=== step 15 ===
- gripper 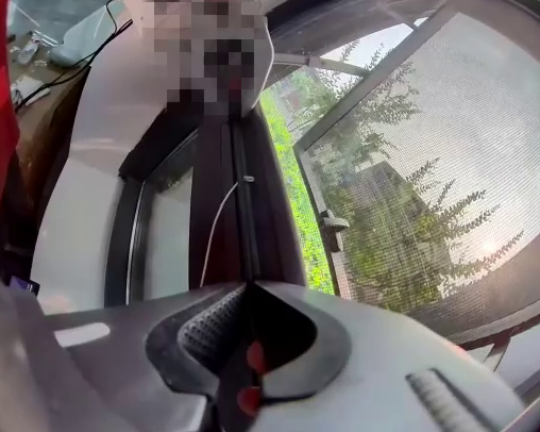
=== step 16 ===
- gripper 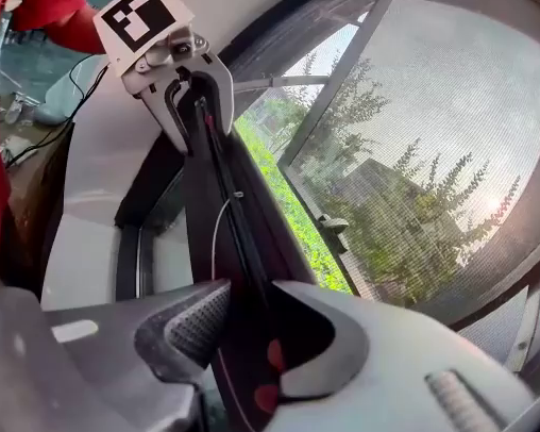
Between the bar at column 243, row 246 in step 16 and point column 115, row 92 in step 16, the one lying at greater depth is point column 115, row 92 in step 16.
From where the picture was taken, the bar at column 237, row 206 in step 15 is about 130 mm away.
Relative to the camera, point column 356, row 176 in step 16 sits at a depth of 420 mm.
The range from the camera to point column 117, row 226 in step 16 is 548 mm.
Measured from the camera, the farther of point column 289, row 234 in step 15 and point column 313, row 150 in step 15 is point column 313, row 150 in step 15.
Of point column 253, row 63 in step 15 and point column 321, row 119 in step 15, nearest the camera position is point column 253, row 63 in step 15.
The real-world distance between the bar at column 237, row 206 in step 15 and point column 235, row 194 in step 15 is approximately 12 mm.
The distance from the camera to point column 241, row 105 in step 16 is 401 mm.
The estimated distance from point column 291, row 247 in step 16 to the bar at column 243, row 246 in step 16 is 34 mm.
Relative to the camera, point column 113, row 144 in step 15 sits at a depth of 392 mm.
